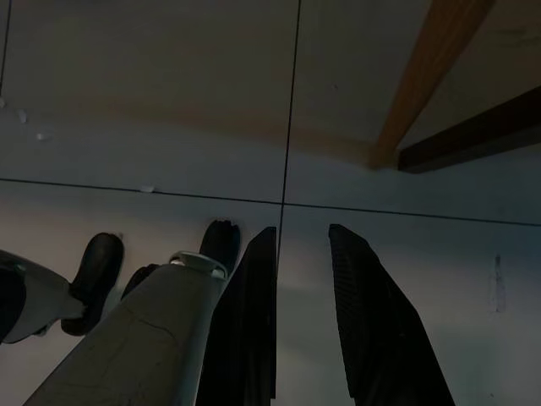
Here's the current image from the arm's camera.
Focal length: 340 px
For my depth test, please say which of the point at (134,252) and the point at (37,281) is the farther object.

point at (134,252)

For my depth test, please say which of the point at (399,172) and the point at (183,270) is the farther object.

point at (399,172)

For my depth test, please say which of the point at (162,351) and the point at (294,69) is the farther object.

point at (294,69)

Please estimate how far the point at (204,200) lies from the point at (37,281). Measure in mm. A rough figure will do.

304

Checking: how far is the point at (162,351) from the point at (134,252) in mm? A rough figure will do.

543

